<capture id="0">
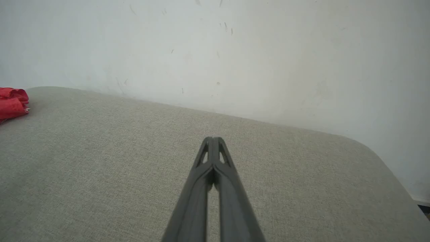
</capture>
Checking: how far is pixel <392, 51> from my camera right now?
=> 37.7 cm
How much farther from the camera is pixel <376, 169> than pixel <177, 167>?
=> 6.1 cm
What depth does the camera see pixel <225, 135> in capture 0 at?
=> 36.0 cm
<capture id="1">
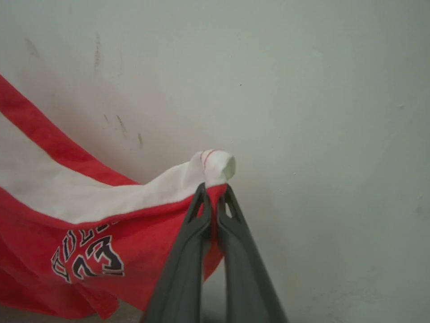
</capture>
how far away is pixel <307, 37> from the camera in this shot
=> 13.1 cm
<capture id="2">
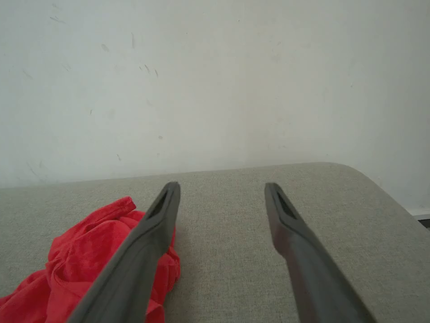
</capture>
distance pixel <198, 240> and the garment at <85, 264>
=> 13.2 cm
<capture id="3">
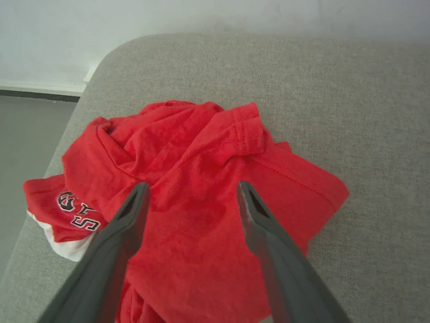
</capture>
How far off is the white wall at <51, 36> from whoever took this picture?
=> 51.2 cm
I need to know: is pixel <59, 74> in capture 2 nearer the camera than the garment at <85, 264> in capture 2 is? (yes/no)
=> no
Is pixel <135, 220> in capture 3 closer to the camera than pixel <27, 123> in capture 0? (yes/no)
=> yes
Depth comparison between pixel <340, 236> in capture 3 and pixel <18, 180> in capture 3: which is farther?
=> pixel <18, 180> in capture 3
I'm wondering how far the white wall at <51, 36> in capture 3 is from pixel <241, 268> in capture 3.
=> 68.5 cm
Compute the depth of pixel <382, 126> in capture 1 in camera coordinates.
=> 14.9 cm
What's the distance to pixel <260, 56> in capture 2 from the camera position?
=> 46.7 cm
